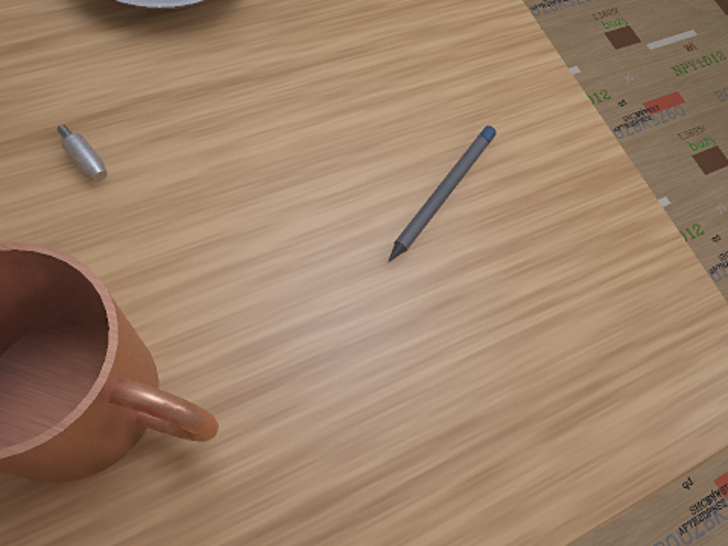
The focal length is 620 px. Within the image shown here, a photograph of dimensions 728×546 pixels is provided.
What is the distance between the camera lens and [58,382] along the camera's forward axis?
0.967 feet

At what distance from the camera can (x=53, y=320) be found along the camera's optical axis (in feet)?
0.993

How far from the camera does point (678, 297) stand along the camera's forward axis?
14.11 inches

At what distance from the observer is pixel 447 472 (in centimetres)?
30.4

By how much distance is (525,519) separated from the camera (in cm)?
30.0

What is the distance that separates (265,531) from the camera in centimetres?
28.4

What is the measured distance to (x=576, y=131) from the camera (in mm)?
396

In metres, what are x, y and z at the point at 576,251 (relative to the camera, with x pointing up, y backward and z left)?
(0.012, -0.362, -0.126)

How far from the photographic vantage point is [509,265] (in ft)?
1.157

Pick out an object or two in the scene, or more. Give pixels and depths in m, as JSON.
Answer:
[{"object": "pen", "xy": [443, 192], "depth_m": 0.356}, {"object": "plug", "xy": [82, 154], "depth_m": 0.333}, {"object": "mug", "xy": [32, 367], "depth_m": 0.296}]

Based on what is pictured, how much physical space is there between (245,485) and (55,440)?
0.099 m

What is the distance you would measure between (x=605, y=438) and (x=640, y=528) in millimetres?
961

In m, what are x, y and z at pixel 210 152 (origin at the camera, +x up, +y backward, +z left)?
(0.068, -0.356, 0.086)
